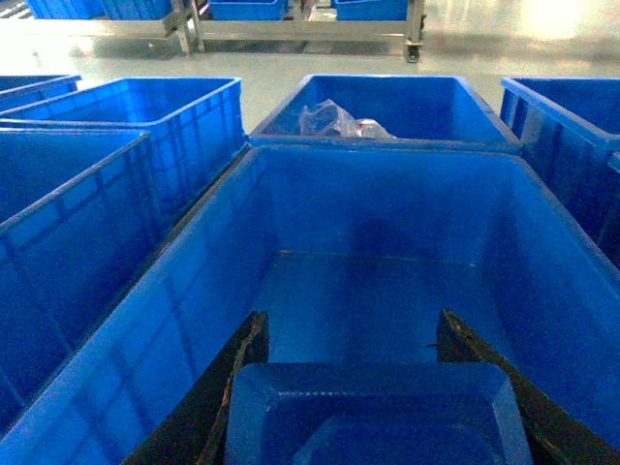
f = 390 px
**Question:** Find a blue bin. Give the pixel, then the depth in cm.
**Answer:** [387, 292], 49.2 centimetres

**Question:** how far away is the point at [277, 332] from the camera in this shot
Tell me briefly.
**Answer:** From where the picture was taken, the point at [277, 332] is about 44.3 centimetres away.

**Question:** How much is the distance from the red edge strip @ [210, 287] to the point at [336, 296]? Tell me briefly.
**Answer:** The camera can't see the red edge strip from here.

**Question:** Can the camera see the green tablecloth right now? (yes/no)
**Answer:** No.

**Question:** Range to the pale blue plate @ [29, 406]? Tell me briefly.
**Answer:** I can't spot any pale blue plate.

